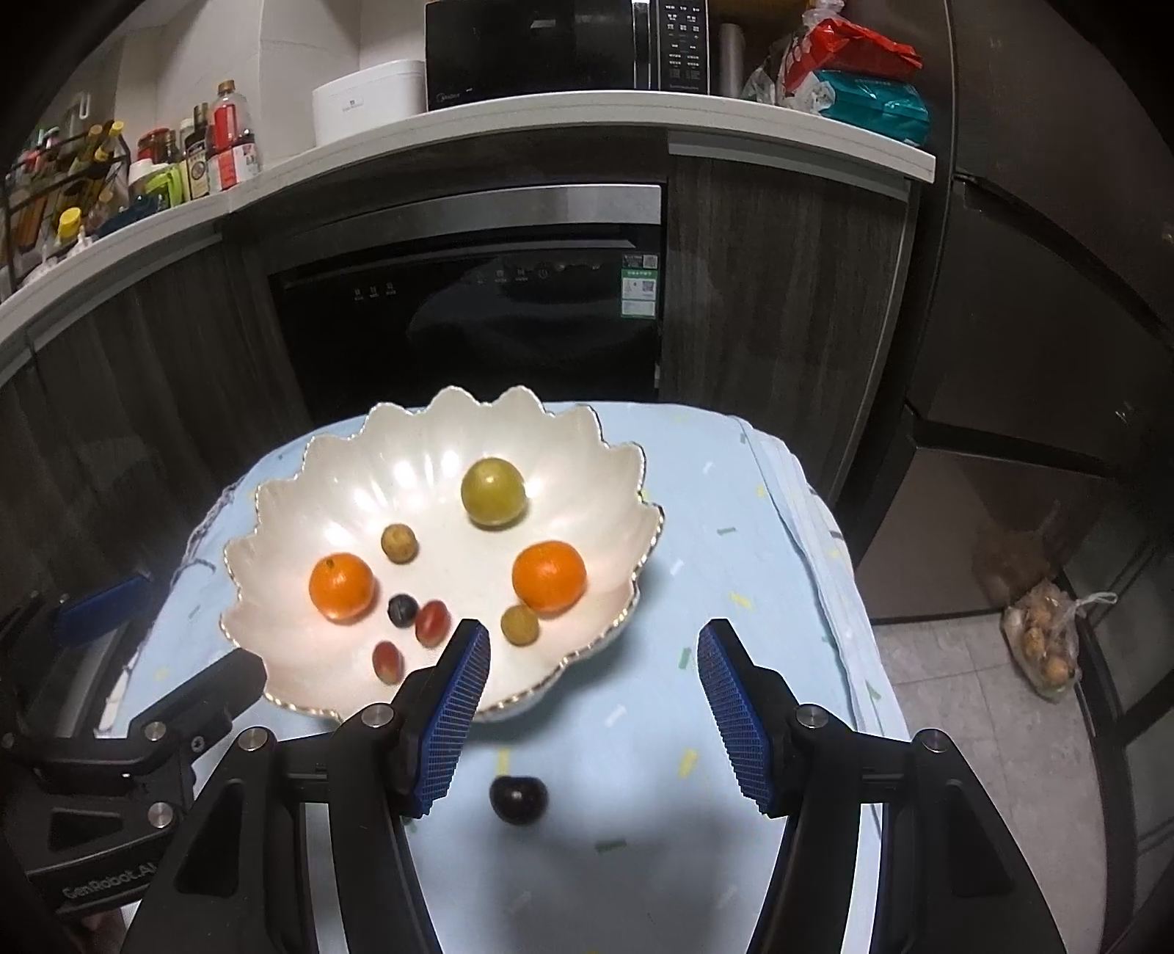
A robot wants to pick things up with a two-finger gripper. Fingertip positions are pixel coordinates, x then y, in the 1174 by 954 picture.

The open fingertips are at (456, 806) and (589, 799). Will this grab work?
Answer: Yes

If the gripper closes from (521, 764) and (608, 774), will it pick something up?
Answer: No

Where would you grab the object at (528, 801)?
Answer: [[473, 801], [571, 803]]

